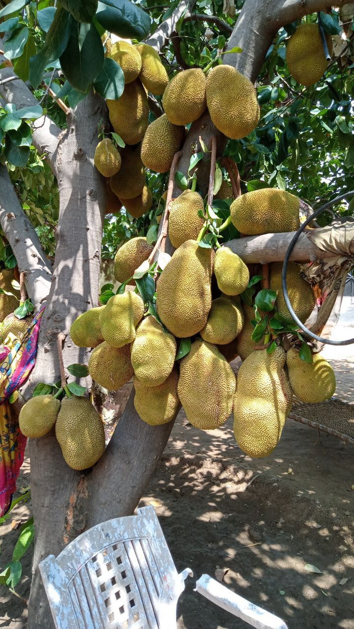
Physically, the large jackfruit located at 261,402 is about 1.3 ft in length.
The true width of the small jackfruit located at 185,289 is 0.7 ft.
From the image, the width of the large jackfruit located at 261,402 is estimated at 0.7 ft.
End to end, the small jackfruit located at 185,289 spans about 1.2 ft.
